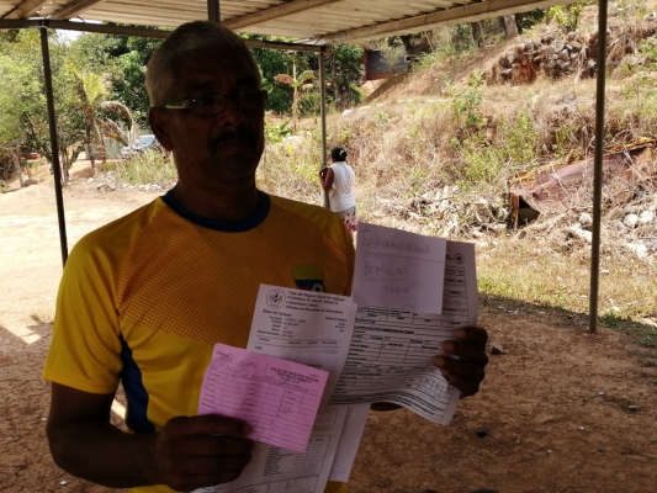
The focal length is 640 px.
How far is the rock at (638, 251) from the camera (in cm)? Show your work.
Edge pixels: (627, 242), (647, 257)
Actual span ≈ 30.1 cm
Span in pixels = √((647 - 627)² + (257 - 242)²) = 25 px
Depth = focal length · actual span / span in pixels = 640 · 30.1 / 25 = 770.6 cm
